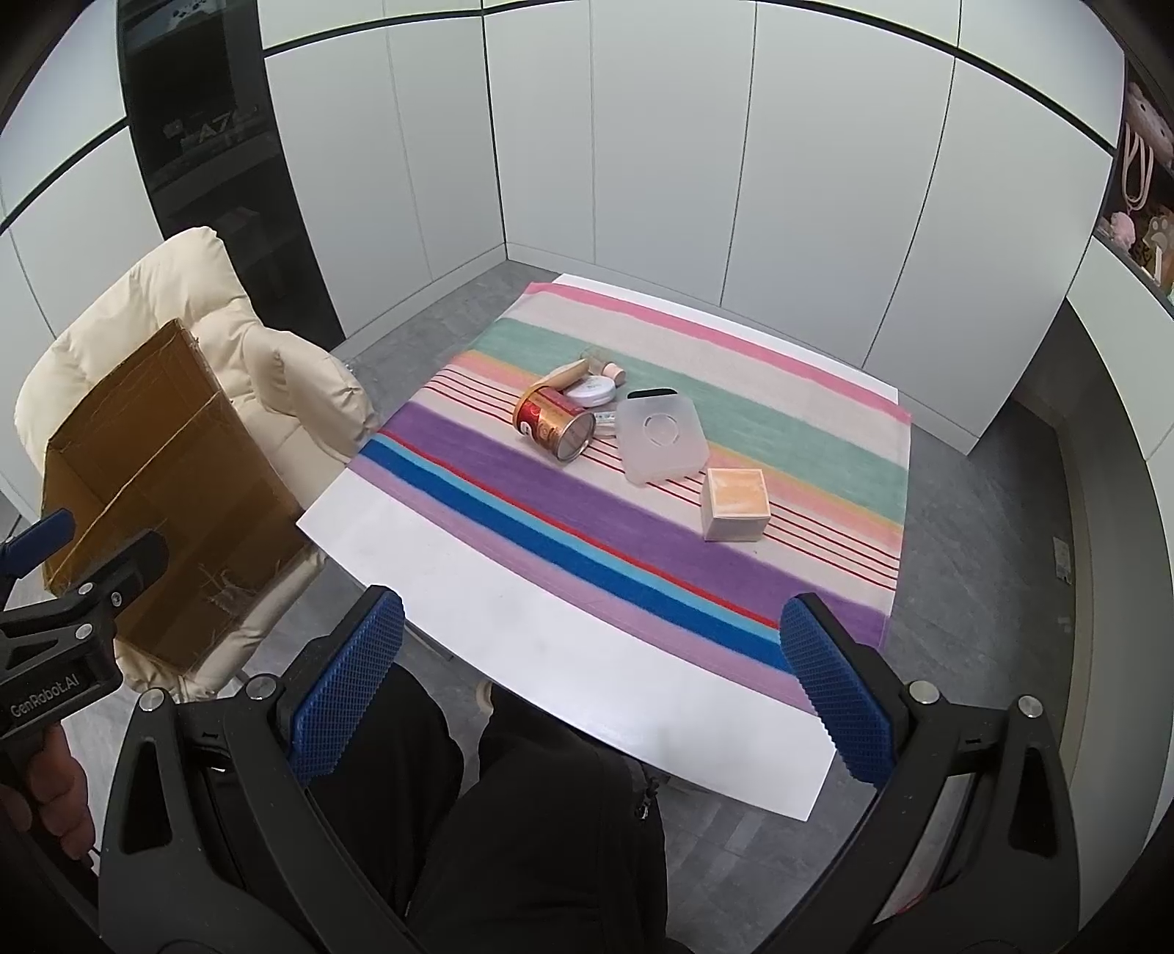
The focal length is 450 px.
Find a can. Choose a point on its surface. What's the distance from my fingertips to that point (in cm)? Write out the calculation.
Where the fingertips would meet: pixel (590, 587), depth ≈ 12.9 cm
Can: pixel (548, 415), depth ≈ 41.6 cm
Ahead = object depth − fingertip depth = 41.6 − 12.9 = 28.7 cm
Right of the fingertips ≈ -3.7 cm
Down from the fingertips ≈ -8.0 cm
Total distance = √(ahead² + right² + down²) = √(28.7² + (-3.7)² + (-8.0)²) = 30.0 cm
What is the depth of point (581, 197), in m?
1.284
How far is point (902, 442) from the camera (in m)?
0.455
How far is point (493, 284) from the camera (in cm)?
154.5
